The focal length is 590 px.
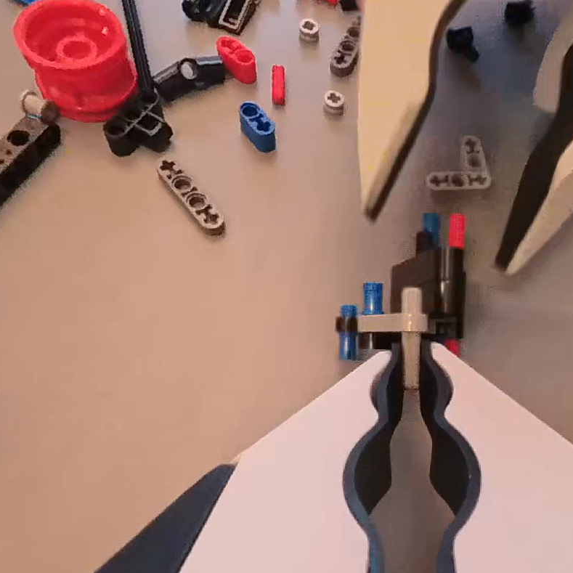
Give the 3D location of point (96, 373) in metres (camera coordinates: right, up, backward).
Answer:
(-0.051, -0.026, -0.177)

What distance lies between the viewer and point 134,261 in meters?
0.197

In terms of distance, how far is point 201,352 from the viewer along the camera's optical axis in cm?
18.0

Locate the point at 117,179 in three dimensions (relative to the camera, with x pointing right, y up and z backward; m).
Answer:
(-0.050, 0.031, -0.213)

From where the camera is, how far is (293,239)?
0.201 m

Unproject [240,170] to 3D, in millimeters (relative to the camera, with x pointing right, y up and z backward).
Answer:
(-12, 36, -216)

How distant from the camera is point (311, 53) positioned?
0.245 metres

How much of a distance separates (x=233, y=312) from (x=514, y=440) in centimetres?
11.1

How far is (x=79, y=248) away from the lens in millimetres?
200

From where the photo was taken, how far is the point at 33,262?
7.76 inches

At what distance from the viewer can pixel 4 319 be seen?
0.187 meters

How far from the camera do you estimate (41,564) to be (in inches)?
5.88

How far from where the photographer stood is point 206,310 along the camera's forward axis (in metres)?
0.187
